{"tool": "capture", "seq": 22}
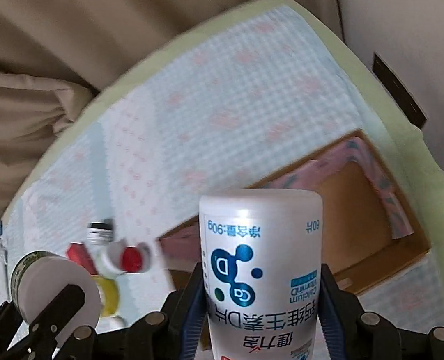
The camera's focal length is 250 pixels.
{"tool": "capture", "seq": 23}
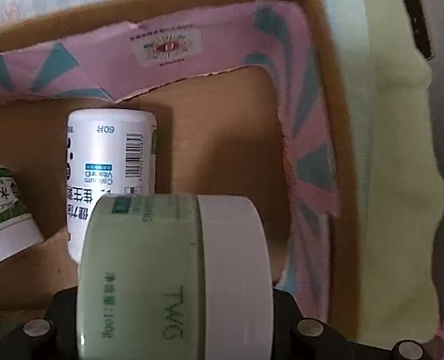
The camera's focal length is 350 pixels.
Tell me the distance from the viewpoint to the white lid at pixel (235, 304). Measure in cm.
8 centimetres
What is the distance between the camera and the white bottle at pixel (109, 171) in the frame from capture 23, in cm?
16 centimetres
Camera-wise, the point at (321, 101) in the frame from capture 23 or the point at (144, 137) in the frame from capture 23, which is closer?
The point at (321, 101) in the frame from capture 23
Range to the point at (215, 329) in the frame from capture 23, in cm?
8 centimetres
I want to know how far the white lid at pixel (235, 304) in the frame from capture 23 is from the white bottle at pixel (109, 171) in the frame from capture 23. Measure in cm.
10 centimetres
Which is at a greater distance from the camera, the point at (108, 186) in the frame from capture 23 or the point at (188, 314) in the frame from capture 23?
The point at (108, 186) in the frame from capture 23
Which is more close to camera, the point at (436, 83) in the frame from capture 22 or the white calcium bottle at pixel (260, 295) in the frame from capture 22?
The white calcium bottle at pixel (260, 295) in the frame from capture 22
